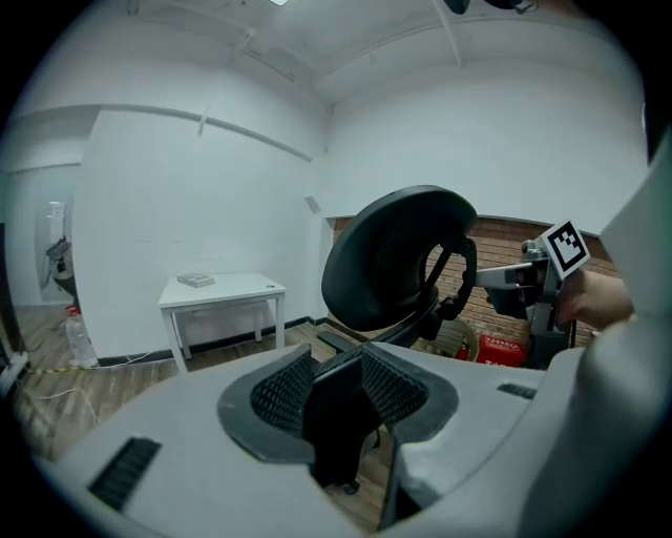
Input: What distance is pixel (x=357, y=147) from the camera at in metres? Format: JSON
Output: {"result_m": 1.53}
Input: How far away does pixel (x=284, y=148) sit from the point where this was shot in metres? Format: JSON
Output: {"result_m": 1.47}
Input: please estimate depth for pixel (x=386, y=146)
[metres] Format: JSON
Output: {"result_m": 1.32}
